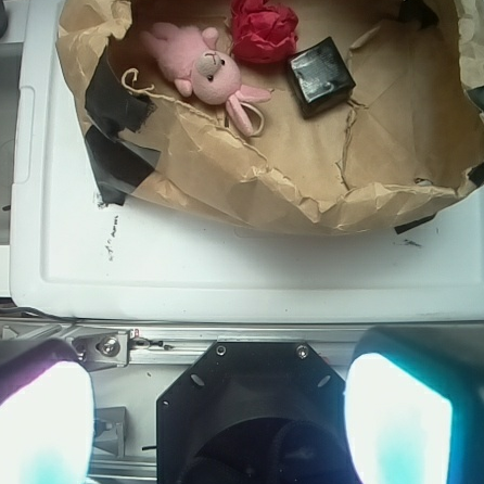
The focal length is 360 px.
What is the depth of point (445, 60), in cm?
25.6
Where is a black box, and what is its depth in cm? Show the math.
Position in the image: (321, 75)
Endpoints: (304, 50), (332, 106)
Size in pixels = √((332 − 304)² + (106 − 50)²) = 63 px
Actual size ≈ 4.9 cm
Distance = focal length × actual size / size in pixels = 360 × 4.9 / 63 = 28.0 cm
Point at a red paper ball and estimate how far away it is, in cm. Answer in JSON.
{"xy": [265, 25], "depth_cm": 25.5}
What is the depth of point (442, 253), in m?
0.283
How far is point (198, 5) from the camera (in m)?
0.295
